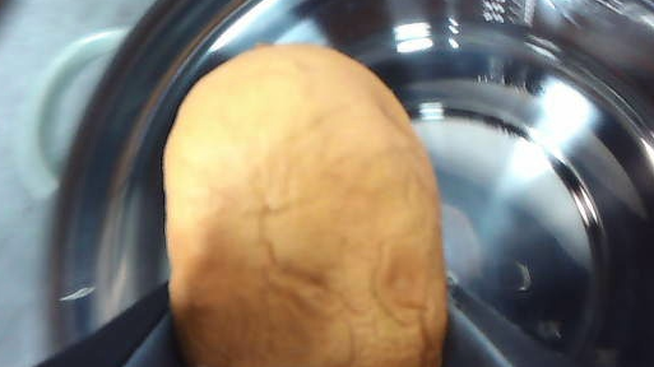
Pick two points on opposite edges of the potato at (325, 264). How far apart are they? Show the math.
Physical size ≈ 4.8 cm
Opposite edges: (171, 272), (443, 258)
Size in the image = √((443 - 171)² + (272 - 258)²) = 272 px
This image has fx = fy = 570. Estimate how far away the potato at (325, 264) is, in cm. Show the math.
Depth = focal length · physical size / size in the image = 570 · 4.8 / 272 = 10.1 cm
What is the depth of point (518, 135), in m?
0.248
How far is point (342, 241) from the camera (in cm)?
9.3
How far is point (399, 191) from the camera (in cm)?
9.5
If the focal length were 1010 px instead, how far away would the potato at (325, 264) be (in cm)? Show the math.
Depth = focal length · physical size / size in the image = 1010 · 4.8 / 272 = 17.8 cm
